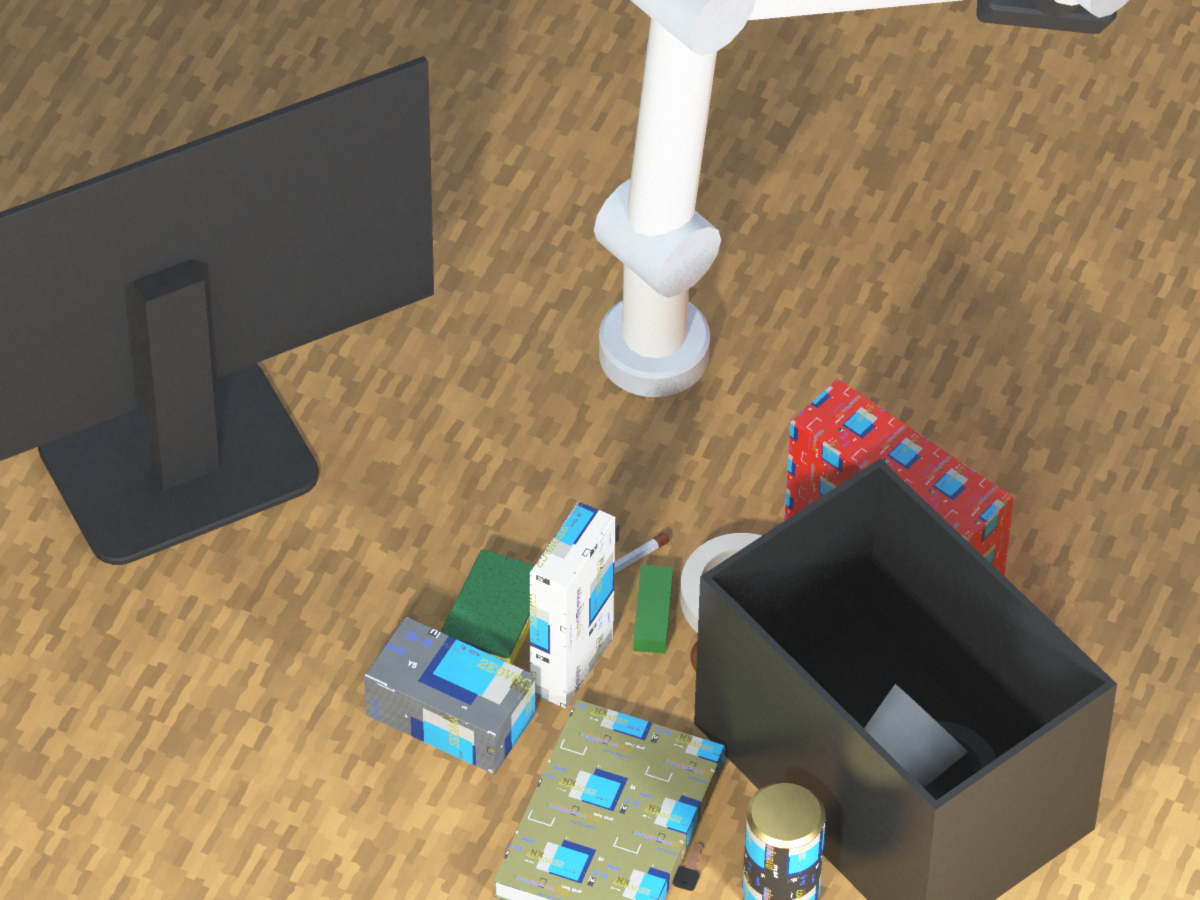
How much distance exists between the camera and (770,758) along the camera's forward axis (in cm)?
446.5

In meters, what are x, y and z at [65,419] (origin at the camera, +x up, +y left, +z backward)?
(0.027, 0.470, -4.597)

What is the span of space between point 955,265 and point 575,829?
0.736 metres

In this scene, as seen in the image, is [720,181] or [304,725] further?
[720,181]

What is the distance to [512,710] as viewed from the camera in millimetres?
4498

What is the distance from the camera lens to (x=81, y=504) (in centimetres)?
468.8

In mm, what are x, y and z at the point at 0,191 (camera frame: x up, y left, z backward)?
(244, 565, -4922)

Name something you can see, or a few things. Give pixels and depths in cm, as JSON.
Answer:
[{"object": "can", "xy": [783, 843], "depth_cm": 434.4}]

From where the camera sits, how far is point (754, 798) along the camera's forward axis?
14.338ft

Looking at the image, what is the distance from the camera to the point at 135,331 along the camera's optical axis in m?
4.551

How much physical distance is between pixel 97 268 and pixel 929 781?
0.834m

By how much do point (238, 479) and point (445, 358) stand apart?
23.6cm

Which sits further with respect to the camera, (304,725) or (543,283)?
(543,283)

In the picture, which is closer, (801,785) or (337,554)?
(801,785)

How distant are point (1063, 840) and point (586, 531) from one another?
1.595 ft

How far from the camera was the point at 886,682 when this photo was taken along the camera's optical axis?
4.587 metres

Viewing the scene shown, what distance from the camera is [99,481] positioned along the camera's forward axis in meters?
4.703

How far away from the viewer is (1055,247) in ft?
16.050
